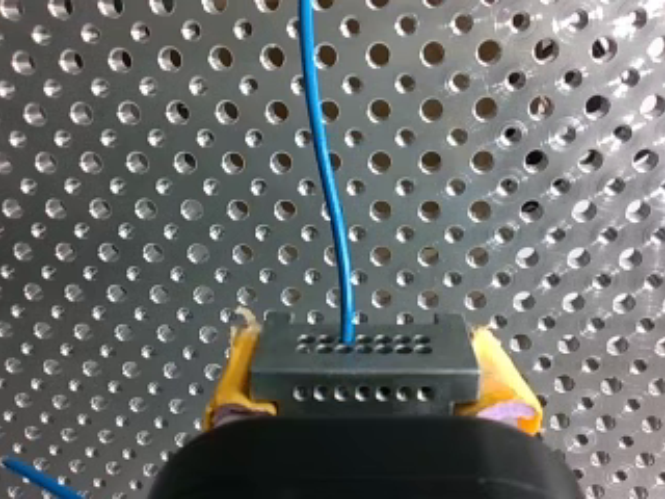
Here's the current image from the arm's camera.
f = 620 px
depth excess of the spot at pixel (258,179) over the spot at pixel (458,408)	5.8 inches.
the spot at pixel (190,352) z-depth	11.8 inches.
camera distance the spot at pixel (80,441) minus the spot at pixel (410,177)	2.9 inches.
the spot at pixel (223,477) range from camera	3.0 inches.
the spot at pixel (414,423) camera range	3.3 inches.
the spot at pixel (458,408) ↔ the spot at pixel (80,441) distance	10.6 inches.
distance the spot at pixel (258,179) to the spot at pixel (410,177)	2.4 inches.
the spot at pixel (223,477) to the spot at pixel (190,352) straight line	9.1 inches.
